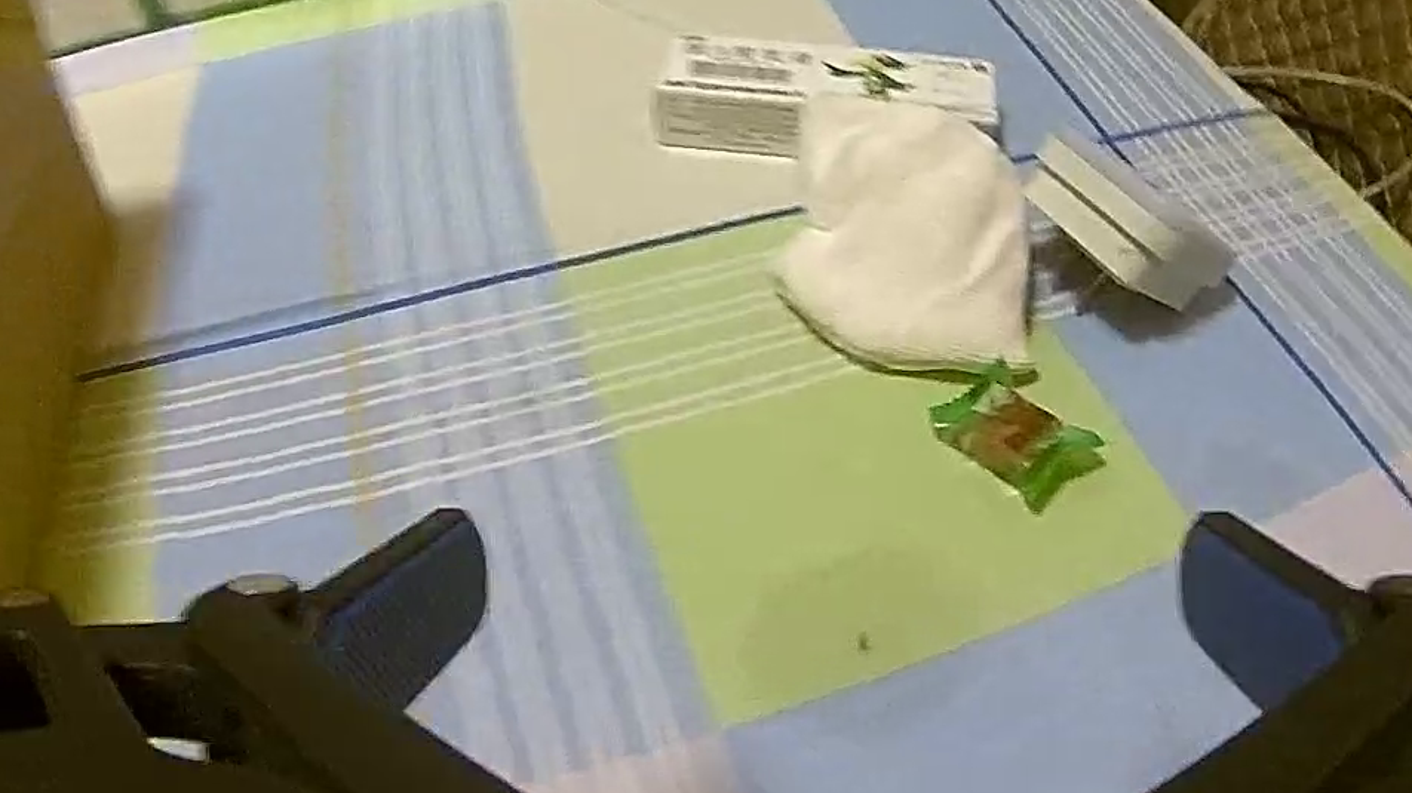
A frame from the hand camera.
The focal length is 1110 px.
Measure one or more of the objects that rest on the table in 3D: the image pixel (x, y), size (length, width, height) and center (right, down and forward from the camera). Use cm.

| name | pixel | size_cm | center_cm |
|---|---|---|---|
| white cloth | [911, 252] | [8.3, 7.6, 4.9] | [6.5, -5.2, 34.8] |

